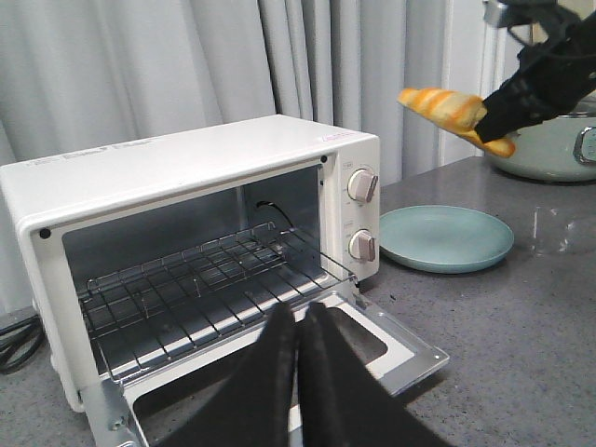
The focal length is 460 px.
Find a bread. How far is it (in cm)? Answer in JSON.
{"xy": [453, 111], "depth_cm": 52.0}
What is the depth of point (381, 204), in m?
0.86
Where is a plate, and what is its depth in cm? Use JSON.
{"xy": [429, 237], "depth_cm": 70.7}
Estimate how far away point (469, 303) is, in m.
0.55
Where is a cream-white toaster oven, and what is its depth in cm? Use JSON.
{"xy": [162, 244], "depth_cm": 58.8}
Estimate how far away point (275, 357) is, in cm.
8.4
